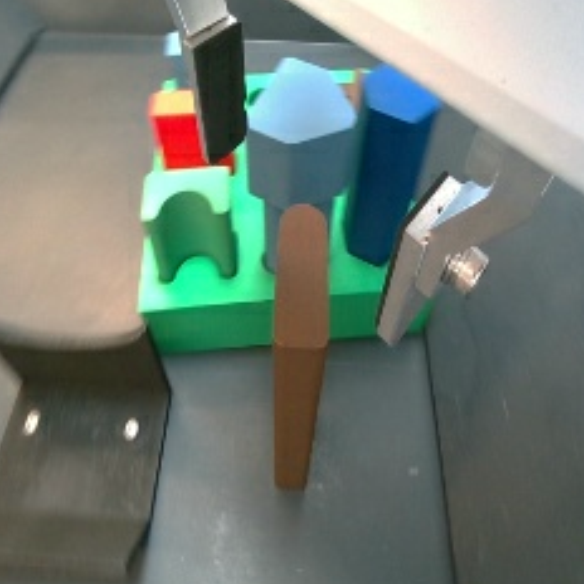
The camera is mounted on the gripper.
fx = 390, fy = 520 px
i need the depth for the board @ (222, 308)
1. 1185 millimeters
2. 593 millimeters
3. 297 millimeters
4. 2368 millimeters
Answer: 3. 297 millimeters
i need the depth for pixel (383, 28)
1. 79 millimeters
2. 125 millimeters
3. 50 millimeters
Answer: 1. 79 millimeters
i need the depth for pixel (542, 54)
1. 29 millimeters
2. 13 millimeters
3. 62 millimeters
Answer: 3. 62 millimeters
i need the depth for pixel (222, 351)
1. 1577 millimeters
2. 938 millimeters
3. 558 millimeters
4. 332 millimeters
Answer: 4. 332 millimeters
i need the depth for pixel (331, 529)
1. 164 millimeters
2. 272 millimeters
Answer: 2. 272 millimeters
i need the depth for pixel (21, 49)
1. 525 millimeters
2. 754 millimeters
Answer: 1. 525 millimeters
